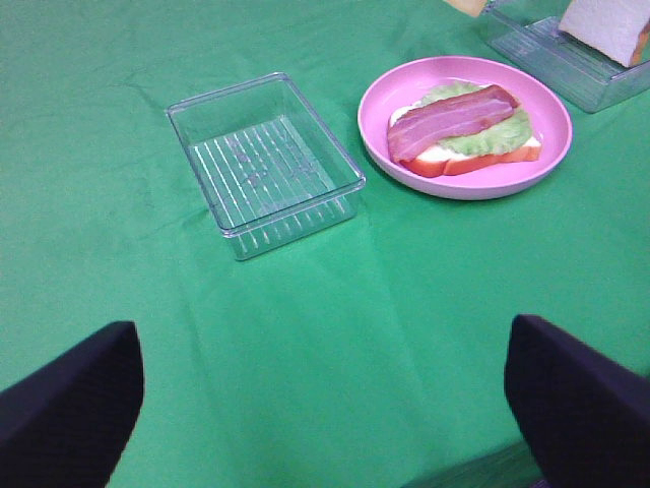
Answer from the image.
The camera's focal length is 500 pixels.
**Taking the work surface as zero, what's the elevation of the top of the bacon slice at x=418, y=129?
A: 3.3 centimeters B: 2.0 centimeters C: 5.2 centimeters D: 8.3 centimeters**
A

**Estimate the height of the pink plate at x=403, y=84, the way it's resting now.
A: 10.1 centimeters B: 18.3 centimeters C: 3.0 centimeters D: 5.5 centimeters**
C

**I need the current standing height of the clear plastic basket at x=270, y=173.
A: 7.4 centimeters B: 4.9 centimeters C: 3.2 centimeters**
B

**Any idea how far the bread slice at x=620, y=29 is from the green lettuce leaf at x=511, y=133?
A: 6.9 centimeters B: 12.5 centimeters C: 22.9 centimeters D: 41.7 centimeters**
C

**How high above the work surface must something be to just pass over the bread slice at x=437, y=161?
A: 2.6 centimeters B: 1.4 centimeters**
A

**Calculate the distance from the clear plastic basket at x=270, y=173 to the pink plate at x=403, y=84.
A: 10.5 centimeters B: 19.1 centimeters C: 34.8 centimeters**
B

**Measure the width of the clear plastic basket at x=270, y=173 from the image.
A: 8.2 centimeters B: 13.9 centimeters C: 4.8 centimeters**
B

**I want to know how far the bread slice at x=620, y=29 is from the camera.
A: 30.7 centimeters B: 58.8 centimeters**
B

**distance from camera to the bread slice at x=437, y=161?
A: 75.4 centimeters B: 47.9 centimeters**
B

